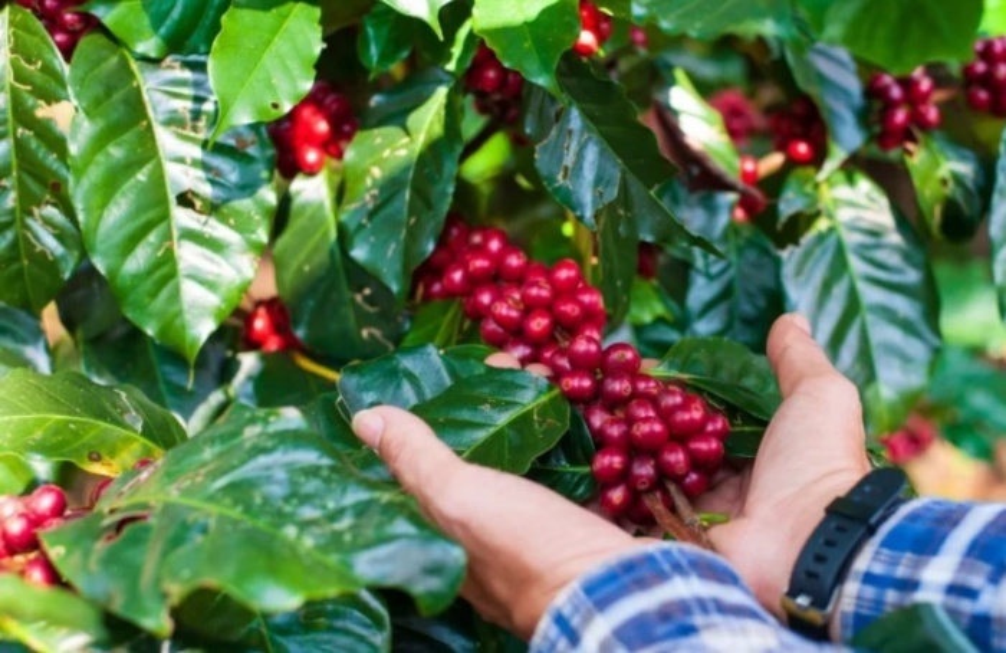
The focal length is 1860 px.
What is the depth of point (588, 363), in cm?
75.6
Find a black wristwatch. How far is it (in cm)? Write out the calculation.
Position in the image: (838, 548)
Endpoints: (791, 627), (888, 468)
Size in pixels = √((888 - 791)² + (627 - 468)²) = 186 px
Real size ≈ 6.7 cm
Depth = focal length · real size / size in pixels = 1860 · 6.7 / 186 = 67.0 cm
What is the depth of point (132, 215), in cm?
79.9
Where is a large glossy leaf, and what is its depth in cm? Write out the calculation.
Position in the image: (253, 530)
Endpoints: (43, 535), (457, 547)
Size in pixels = √((457 - 43)² + (547 - 535)²) = 414 px
Real size ≈ 13.1 cm
Depth = focal length · real size / size in pixels = 1860 · 13.1 / 414 = 58.9 cm
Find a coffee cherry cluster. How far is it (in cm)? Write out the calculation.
Position in the image: (581, 364)
Endpoints: (446, 226), (704, 488)
Size in pixels = √((704 - 446)² + (488 - 226)²) = 368 px
Real size ≈ 15.1 cm
Depth = focal length · real size / size in pixels = 1860 · 15.1 / 368 = 76.3 cm
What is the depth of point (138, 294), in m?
0.799
